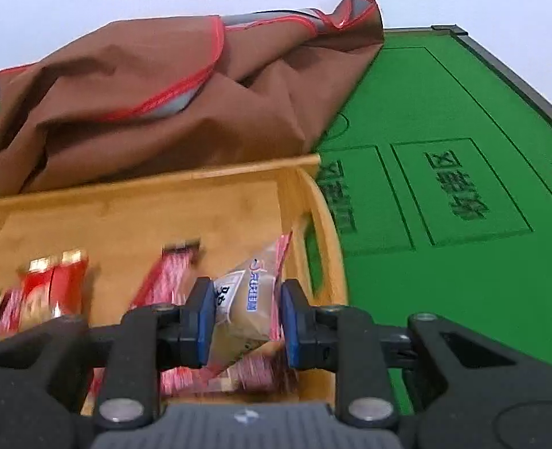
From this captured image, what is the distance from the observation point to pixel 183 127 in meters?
0.364

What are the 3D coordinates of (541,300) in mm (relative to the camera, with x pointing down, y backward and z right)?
(60, -271, 198)

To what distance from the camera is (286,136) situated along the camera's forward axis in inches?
14.98

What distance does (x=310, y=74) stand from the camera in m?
0.515

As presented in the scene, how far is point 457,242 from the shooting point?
0.329m

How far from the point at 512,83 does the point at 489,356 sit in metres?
0.582

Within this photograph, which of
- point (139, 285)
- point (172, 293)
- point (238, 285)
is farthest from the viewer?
point (139, 285)

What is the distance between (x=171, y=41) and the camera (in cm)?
42.3

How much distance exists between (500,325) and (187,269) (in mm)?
228

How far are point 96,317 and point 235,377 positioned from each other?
0.128 meters

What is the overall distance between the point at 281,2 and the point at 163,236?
1.882ft

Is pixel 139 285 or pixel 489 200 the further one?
pixel 489 200

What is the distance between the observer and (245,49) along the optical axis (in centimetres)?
44.4

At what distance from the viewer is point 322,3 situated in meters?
0.725

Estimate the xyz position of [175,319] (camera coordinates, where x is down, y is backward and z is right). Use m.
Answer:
(0.024, -0.102, -0.024)

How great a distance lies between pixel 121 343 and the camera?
80mm

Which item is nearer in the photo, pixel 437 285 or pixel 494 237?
pixel 437 285

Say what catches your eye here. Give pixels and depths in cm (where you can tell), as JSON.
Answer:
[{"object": "red packets", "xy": [46, 284], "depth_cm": 27.1}, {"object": "clear-wrapped pastry", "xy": [245, 307]}, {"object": "green bench", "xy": [510, 288], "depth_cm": 28.4}]
